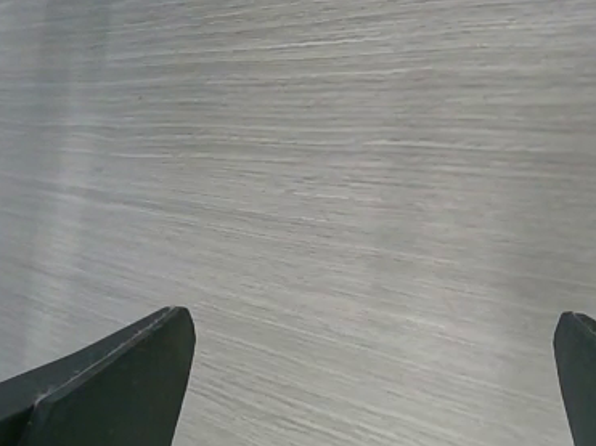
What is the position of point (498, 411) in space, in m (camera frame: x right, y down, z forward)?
(0.087, 0.082, 0.263)

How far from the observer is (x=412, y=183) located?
0.299 metres

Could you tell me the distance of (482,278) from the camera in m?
0.271

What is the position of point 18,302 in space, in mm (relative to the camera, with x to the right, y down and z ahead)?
(-230, 67, 553)

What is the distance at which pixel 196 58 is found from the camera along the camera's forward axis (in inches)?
16.17

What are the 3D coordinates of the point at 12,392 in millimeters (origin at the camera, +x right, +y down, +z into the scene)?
(-40, 24, 95)

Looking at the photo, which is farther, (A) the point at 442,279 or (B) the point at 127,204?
(B) the point at 127,204

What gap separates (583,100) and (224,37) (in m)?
0.227

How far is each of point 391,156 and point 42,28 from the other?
36.4cm

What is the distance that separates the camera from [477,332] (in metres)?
0.272

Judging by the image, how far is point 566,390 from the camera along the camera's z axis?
13.2 centimetres

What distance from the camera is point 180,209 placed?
41.4 centimetres

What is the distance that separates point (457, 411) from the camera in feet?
0.908

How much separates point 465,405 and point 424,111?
0.452ft

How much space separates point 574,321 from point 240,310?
265 millimetres

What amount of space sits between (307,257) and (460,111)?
0.114m

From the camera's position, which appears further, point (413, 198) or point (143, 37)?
point (143, 37)

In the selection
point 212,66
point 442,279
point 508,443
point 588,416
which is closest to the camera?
point 588,416

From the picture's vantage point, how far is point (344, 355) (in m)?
0.321

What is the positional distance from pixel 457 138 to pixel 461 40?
0.148ft

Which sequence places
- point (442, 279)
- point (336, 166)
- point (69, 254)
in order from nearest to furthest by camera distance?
point (442, 279)
point (336, 166)
point (69, 254)

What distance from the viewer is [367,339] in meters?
0.312
